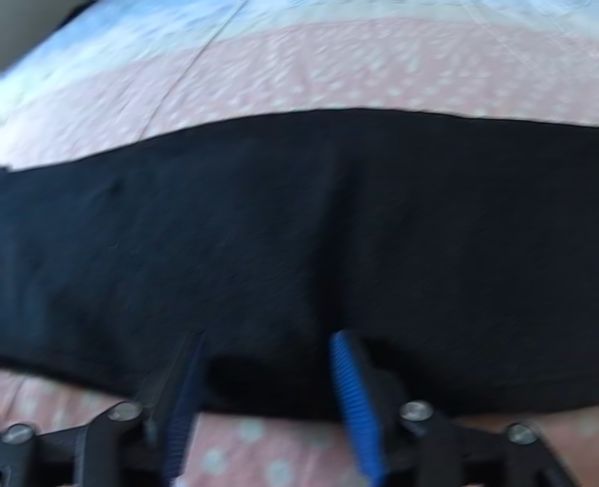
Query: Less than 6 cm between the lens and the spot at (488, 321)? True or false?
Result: false
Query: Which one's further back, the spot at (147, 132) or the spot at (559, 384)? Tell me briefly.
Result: Looks like the spot at (147, 132).
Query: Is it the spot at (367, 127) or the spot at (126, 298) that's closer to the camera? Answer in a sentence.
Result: That would be the spot at (126, 298).
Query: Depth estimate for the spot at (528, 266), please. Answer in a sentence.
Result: It's about 13.2 cm away.
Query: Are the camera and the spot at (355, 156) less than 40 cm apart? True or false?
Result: true
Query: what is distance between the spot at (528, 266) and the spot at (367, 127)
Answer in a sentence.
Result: I'd say 11.0 cm.
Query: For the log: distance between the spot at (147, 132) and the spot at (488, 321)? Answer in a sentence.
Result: I get 27.0 cm.
